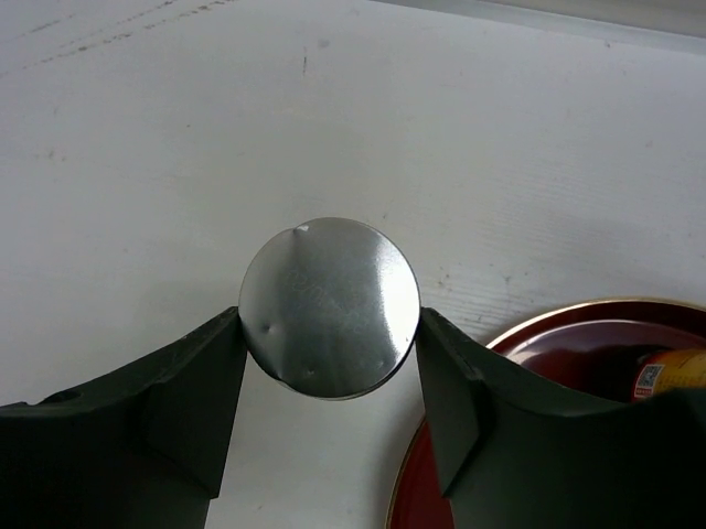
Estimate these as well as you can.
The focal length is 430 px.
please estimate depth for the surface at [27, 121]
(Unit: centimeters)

about 32.0 centimetres

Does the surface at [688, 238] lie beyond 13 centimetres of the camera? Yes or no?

yes

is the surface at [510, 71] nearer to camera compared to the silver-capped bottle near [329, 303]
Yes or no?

no

